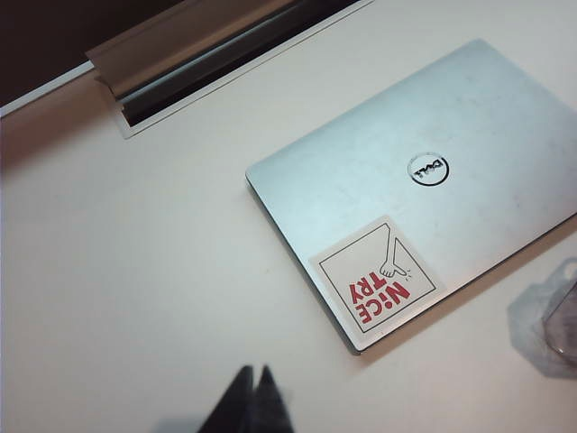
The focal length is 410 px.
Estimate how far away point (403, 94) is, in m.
0.468
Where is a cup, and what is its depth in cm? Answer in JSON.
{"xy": [552, 323], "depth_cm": 35.7}
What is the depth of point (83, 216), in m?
0.481
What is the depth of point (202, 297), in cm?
41.5
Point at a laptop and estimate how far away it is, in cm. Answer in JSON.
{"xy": [424, 180], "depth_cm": 41.5}
